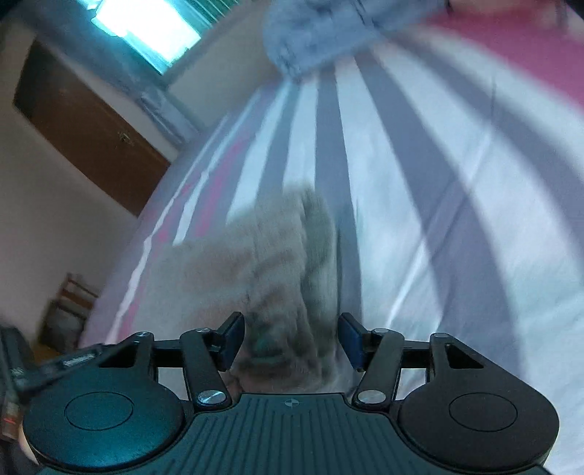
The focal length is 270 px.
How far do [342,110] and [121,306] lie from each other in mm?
624

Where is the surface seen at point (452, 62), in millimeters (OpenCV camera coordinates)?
(252, -300, 290)

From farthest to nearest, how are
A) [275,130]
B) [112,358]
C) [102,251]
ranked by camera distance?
[102,251]
[275,130]
[112,358]

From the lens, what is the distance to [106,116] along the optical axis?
1537 mm

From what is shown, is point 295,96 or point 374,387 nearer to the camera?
point 374,387

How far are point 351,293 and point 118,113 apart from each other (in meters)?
2.19

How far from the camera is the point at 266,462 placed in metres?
0.04

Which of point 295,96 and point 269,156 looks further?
point 295,96

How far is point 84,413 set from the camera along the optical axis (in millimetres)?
40

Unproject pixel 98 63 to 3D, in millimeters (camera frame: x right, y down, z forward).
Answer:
(-1262, -1248, 1100)

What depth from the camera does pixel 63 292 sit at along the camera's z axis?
1.55m

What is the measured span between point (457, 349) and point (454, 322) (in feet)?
0.26

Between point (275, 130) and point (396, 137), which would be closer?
point (396, 137)

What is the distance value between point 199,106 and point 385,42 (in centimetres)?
138.0

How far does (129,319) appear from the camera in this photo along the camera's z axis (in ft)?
1.54

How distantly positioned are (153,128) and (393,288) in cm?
207.2

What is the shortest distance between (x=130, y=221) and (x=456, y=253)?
9.184 ft

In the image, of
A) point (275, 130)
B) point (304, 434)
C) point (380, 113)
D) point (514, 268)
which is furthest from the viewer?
point (275, 130)

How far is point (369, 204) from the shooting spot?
0.24 metres

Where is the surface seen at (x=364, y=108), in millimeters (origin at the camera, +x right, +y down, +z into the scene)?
(109, -217, 354)

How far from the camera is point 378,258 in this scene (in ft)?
0.66

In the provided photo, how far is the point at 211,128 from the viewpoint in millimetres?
1203

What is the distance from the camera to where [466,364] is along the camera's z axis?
0.223 ft
